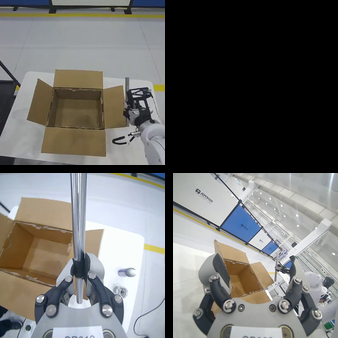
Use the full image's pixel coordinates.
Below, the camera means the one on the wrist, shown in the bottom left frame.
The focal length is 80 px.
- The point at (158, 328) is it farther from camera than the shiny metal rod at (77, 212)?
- Yes.
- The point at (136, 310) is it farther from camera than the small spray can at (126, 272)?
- Yes.
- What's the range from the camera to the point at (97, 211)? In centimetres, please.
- 124.6 centimetres.
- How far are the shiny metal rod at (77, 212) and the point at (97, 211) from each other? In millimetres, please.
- 1379 millimetres.
